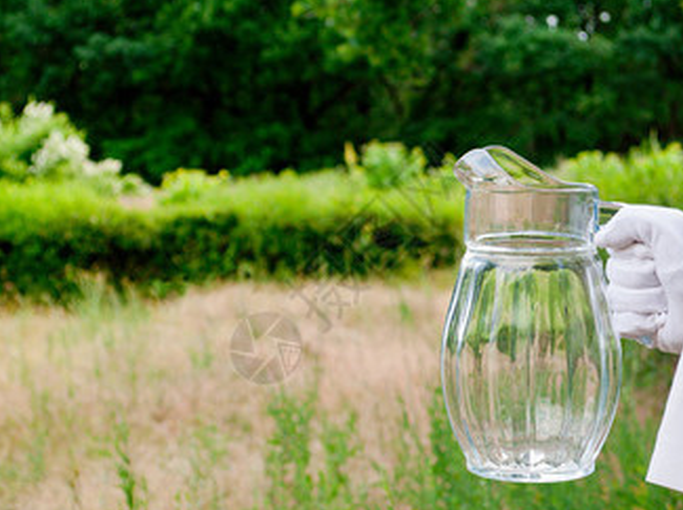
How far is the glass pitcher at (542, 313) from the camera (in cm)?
102.5
